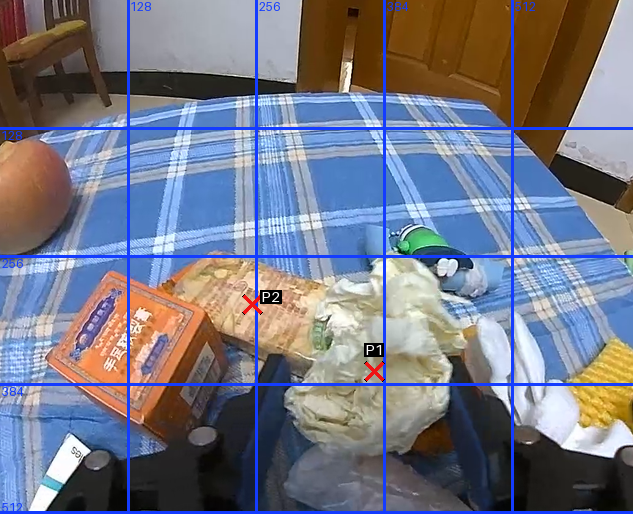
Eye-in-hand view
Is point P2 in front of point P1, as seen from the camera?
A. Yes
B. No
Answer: B
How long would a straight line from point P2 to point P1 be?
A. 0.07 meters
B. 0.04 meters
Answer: A
